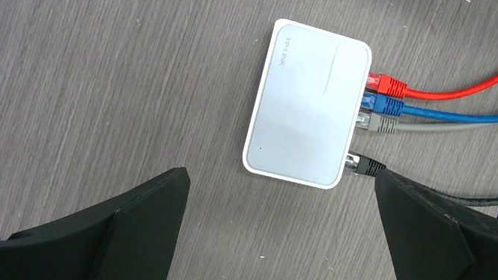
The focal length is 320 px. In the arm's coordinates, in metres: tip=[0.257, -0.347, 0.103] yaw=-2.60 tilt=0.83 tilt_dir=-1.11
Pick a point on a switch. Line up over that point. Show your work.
Switch: pixel (307, 124)
Spot straight below the gripper: (271, 158)
Error right in the picture ≈ 0.023 m
Error up in the picture ≈ 0.022 m
Picture right, in the arm's axes = (cos(yaw), sin(yaw)) = (cos(-2.60), sin(-2.60)) = (-0.857, -0.516)
Picture up, in the arm's axes = (-sin(yaw), cos(yaw)) = (0.516, -0.857)
Move = error right · picture right + error up · picture up = 0.023 · (-0.857, -0.516) + 0.022 · (0.516, -0.857) = (-0.008, -0.031) m
New position = tip + move = (0.257, -0.347) + (-0.008, -0.031) = (0.249, -0.378) m
Length of the move = √((-0.008)² + (-0.031)²) = 0.032 m
Lined up before moving (within 0.02 m)? 0.032 ≥ 0.02, so no
